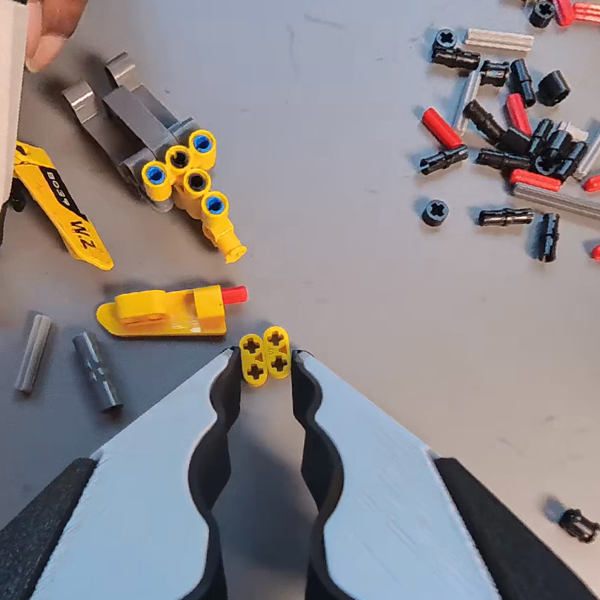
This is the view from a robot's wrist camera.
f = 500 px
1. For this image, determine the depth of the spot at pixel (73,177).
17.2 cm.
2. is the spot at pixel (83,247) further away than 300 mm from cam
No.
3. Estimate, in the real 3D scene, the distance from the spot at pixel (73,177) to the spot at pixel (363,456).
13.6 cm.
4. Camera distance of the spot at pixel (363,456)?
9.2 cm.
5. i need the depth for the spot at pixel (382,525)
7.5 cm.
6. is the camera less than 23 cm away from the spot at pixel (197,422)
Yes.
